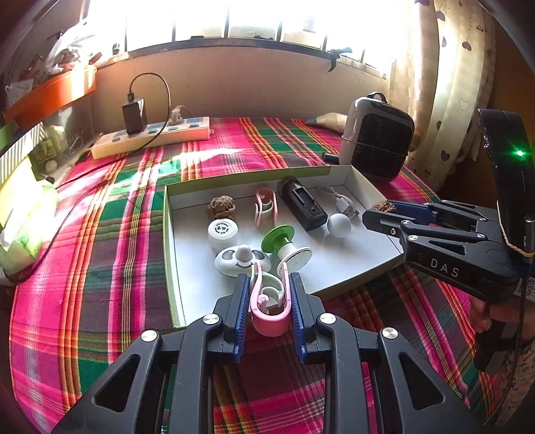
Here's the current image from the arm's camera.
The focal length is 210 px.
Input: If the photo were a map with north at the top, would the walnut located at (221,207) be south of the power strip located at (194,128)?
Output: yes
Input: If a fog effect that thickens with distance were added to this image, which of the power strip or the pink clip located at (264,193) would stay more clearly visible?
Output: the pink clip
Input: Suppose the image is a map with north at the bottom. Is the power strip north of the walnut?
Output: no
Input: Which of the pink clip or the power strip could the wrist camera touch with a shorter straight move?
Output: the pink clip
